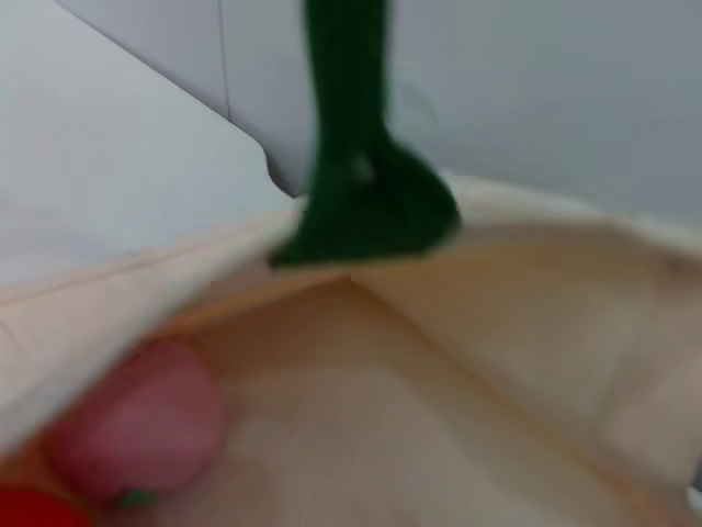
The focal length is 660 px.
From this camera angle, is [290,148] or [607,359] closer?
[607,359]

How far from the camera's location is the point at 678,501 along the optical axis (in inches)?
11.33

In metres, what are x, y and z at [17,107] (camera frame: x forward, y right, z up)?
(0.490, -0.250, 0.115)

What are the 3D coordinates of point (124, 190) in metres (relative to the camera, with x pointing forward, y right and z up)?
(0.423, -0.148, 0.047)

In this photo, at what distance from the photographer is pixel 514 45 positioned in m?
0.276

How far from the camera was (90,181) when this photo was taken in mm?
429

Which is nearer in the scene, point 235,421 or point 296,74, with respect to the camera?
point 235,421

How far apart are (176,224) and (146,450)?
169 mm

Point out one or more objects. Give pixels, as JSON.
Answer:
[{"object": "peach", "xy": [136, 423]}]

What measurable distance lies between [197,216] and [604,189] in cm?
24.0

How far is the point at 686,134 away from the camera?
0.240 meters

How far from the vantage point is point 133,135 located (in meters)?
0.469

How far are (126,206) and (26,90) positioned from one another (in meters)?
0.174

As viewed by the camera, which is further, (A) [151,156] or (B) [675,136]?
(A) [151,156]

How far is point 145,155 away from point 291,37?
0.138 metres

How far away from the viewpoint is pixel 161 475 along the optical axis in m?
0.270

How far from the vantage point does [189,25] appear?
0.464m

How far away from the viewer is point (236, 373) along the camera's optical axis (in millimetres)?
319
